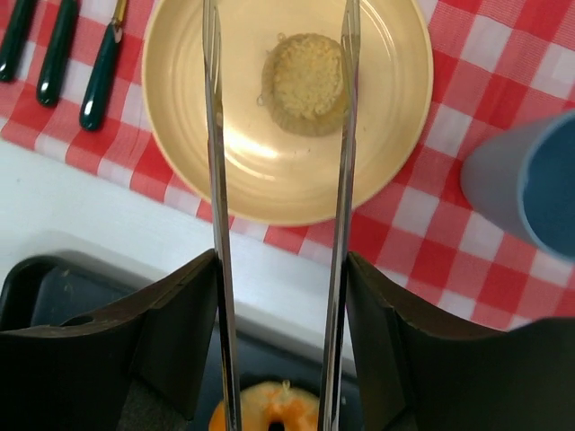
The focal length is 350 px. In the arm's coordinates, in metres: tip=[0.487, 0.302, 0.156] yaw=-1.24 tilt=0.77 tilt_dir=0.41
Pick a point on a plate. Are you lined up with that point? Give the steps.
Plate: pixel (282, 172)
Spot straight below the gripper: (300, 224)
Gap right in the image ~ -0.015 m
Gap up in the image ~ 0.036 m
Image right, in the arm's axes = (cos(yaw), sin(yaw)) = (cos(-1.24), sin(-1.24)) = (0.325, -0.946)
Image up, in the arm's axes = (-sin(yaw), cos(yaw)) = (0.946, 0.325)
Move = gap right * image right + gap up * image up = -0.015 * (0.325, -0.946) + 0.036 * (0.946, 0.325) = (0.029, 0.026) m
New position = tip + move = (0.487, 0.302) + (0.029, 0.026) = (0.516, 0.328) m
Distance to move = sqrt(0.029**2 + 0.026**2) = 0.039 m
Lined up (within 0.02 m)? 0.039 >= 0.02, so no
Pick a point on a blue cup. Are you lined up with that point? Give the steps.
Blue cup: pixel (517, 179)
Spot straight below the gripper: (300, 224)
Gap right in the image ~ 0.110 m
Gap up in the image ~ 0.033 m
Image right, in the arm's axes = (cos(yaw), sin(yaw)) = (cos(-1.24), sin(-1.24)) = (0.325, -0.946)
Image up, in the arm's axes = (-sin(yaw), cos(yaw)) = (0.946, 0.325)
Move = gap right * image right + gap up * image up = 0.110 * (0.325, -0.946) + 0.033 * (0.946, 0.325) = (0.067, -0.093) m
New position = tip + move = (0.487, 0.302) + (0.067, -0.093) = (0.554, 0.209) m
Distance to move = sqrt(0.067**2 + (-0.093)**2) = 0.115 m
Lined up (within 0.02 m)? 0.115 >= 0.02, so no
